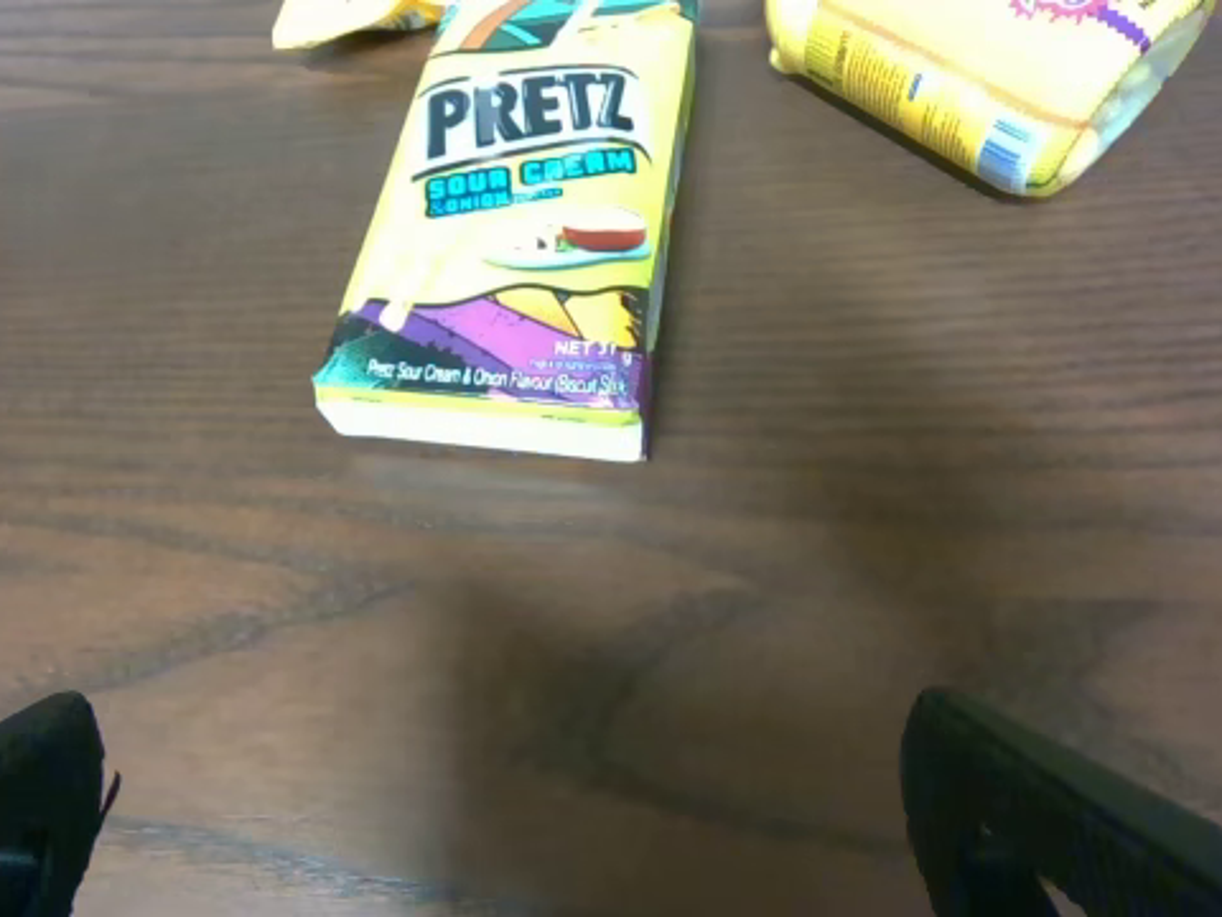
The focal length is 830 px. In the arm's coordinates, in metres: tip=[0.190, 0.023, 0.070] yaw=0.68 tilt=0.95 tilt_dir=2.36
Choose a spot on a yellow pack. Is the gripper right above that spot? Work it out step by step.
Yellow pack: pixel (500, 317)
Spot straight below the gripper: (550, 826)
Gap right in the image ≈ -0.006 m
Gap up in the image ≈ 0.104 m
Image right, in the arm's axes = (cos(yaw), sin(yaw)) = (cos(0.68), sin(0.68)) = (0.778, 0.629)
Image up, in the arm's axes = (-sin(yaw), cos(yaw)) = (-0.629, 0.778)
Move = gap right · image right + gap up · image up = -0.006 · (0.778, 0.629) + 0.104 · (-0.629, 0.778) = (-0.070, 0.077) m
Goal = tip + move = (0.190, 0.023) + (-0.070, 0.077) = (0.120, 0.100) m
Distance to move = √((-0.070)² + 0.077²) = 0.104 m
Lined up (within 0.02 m)? 0.104 ≥ 0.02, so no
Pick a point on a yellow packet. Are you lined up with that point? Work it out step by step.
Yellow packet: pixel (1014, 80)
Spot straight below the gripper: (550, 826)
Gap right in the image ≈ 0.118 m
Gap up in the image ≈ 0.158 m
Image right, in the arm's axes = (cos(yaw), sin(yaw)) = (cos(0.68), sin(0.68)) = (0.778, 0.629)
Image up, in the arm's axes = (-sin(yaw), cos(yaw)) = (-0.629, 0.778)
Move = gap right · image right + gap up · image up = 0.118 · (0.778, 0.629) + 0.158 · (-0.629, 0.778) = (-0.008, 0.197) m
Goal = tip + move = (0.190, 0.023) + (-0.008, 0.197) = (0.182, 0.220) m
Distance to move = √((-0.008)² + 0.197²) = 0.197 m
Lined up (within 0.02 m)? 0.197 ≥ 0.02, so no
